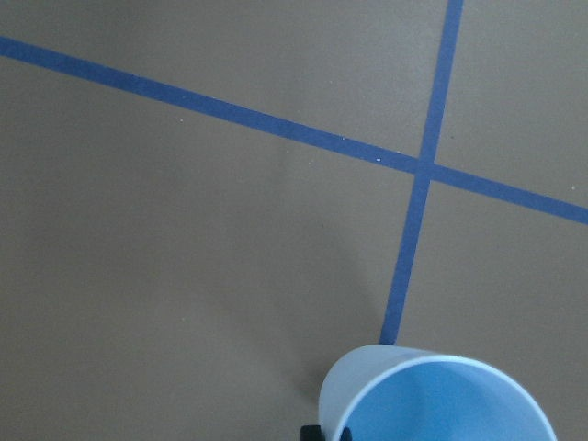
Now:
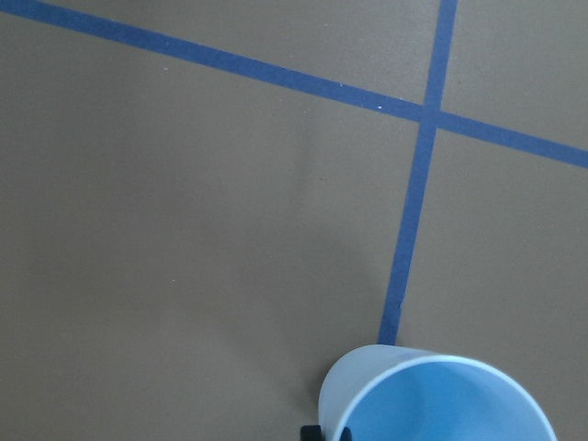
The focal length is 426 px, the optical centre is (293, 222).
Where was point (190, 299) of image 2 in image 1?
[197, 337]
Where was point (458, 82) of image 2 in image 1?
[452, 137]
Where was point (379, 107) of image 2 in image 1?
[378, 160]
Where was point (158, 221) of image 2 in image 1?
[170, 263]
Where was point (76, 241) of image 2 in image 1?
[92, 280]
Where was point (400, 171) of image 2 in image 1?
[396, 219]
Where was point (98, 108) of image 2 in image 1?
[117, 156]
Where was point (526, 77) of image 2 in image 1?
[515, 133]
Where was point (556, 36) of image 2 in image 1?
[543, 95]
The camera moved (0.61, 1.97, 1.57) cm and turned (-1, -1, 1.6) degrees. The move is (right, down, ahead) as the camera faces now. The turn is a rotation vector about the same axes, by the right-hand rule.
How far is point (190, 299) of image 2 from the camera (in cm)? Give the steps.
Match in image 1: (197, 337)
Lens distortion: small
With the camera's turn undone = (197, 337) rotated by (1, 1, -1.6) degrees = (208, 331)
Parallax in y = 331 - 299 = 32 px
Pixels from centre = 331 - 222 = 109 px
Depth = (focal length × move down - pixels from centre × move ahead) / parallax = (426 × 1.97 - 109 × 1.57) / 32 = (839.22 - 171.13) / 32 = 668.09 / 32 = 20.9 cm
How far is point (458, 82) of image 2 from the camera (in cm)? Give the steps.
Match in image 1: (452, 137)
Lens distortion: small
With the camera's turn undone = (452, 137) rotated by (1, 1, -1.6) degrees = (459, 124)
Parallax in y = 124 - 82 = 42 px
Pixels from centre = 124 - 222 = -98 px
Depth = (focal length × move down - pixels from centre × move ahead) / parallax = (426 × 1.97 - (-98) × 1.57) / 42 = (839.22 - (-153.86)) / 42 = 993.08 / 42 = 23.6 cm
